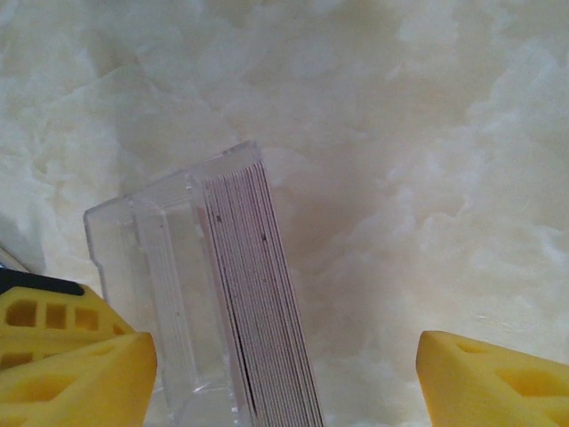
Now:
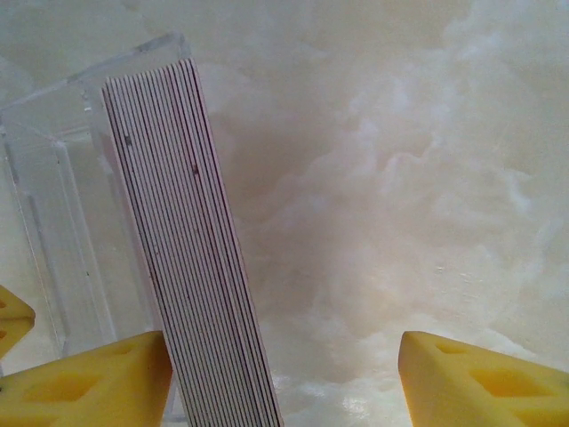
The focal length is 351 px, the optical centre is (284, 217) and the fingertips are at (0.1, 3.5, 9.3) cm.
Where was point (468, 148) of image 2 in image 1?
[498, 207]
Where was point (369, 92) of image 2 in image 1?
[405, 164]
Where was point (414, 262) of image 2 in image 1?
[456, 311]
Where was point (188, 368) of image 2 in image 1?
[255, 385]
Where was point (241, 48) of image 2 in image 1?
[298, 134]
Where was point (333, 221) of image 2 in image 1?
[379, 273]
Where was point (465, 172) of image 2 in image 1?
[497, 228]
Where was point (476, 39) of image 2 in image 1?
[498, 116]
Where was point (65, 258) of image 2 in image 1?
[160, 300]
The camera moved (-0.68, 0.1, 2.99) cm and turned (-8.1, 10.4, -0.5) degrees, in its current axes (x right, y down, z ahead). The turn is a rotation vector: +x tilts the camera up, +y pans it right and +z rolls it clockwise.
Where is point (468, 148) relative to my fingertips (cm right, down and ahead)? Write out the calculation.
Match in image 1: (498, 207)
Lens distortion: small
Corrected for the turn = (498, 207) rotated by (8.1, -10.4, 0.5) degrees = (421, 161)
Parallax in x = 421 - 468 = -47 px
Pixels from centre = 421 - 284 = 137 px
Depth = (focal length * move right - pixels from centre * move ahead) / parallax = (351 * (-0.68) - 137 * 2.99) / (-47) = (-238.68 - 409.63) / (-47) = -648.31 / (-47) = 13.8 cm
Right of the camera = (x - centre x) * depth / focal length = (468 - 284) * 13.8 / 351 = 7.2 cm
Down from the camera = (y - centre y) * depth / focal length = (148 - 217) * 13.8 / 351 = -2.7 cm
From the fingertips = (right, down, depth) - fingertips = (7.2, -2.7, 13.8) - (0.1, 3.5, 9.3) = (7.1, -6.2, 4.5) cm
Is that point where the fingertips would close? no
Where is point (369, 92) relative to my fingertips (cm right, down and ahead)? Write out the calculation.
Match in image 1: (405, 164)
Lens distortion: small
Corrected for the turn = (405, 164) rotated by (8.1, -10.4, 0.5) degrees = (340, 116)
Parallax in x = 340 - 369 = -29 px
Pixels from centre = 340 - 284 = 56 px
Depth = (focal length * move right - pixels from centre * move ahead) / parallax = (351 * (-0.68) - 56 * 2.99) / (-29) = (-238.68 - 167.44) / (-29) = -406.12 / (-29) = 14.0 cm
Right of the camera = (x - centre x) * depth / focal length = (369 - 284) * 14.0 / 351 = 3.4 cm
Down from the camera = (y - centre y) * depth / focal length = (92 - 217) * 14.0 / 351 = -5.0 cm
From the fingertips = (right, down, depth) - fingertips = (3.4, -5.0, 14.0) - (0.1, 3.5, 9.3) = (3.3, -8.5, 4.7) cm
Is that point where the fingertips would close? no
